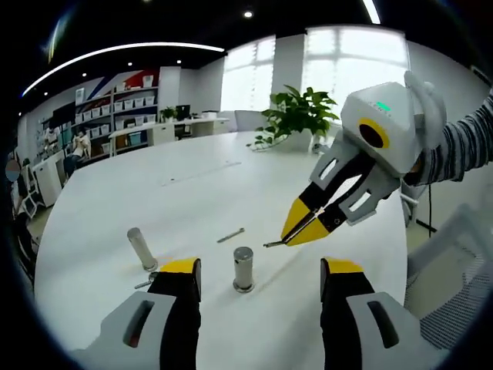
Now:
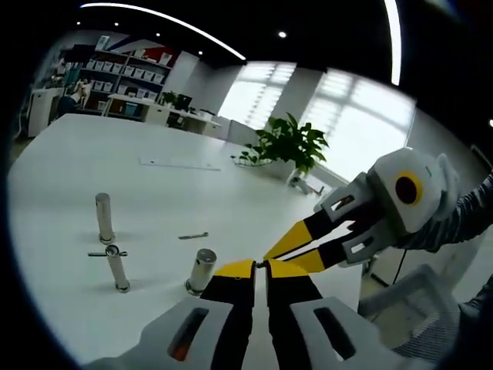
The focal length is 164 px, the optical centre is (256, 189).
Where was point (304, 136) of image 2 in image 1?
[310, 102]
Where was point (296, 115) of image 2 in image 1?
[295, 84]
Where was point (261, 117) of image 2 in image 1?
[263, 97]
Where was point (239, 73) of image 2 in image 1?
[224, 65]
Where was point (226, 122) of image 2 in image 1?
[231, 114]
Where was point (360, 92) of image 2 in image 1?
[347, 41]
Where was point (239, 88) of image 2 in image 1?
[231, 77]
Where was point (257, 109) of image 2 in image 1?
[256, 91]
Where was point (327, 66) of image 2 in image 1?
[305, 27]
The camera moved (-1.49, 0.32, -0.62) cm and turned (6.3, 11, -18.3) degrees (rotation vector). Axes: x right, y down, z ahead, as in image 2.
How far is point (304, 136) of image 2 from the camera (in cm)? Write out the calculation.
Match in image 1: (310, 102)
Lens distortion: too large to triangulate
Depth ≈ 86.9 cm
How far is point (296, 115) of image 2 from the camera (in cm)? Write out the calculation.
Match in image 1: (295, 84)
Lens distortion: too large to triangulate
Depth ≈ 264.1 cm
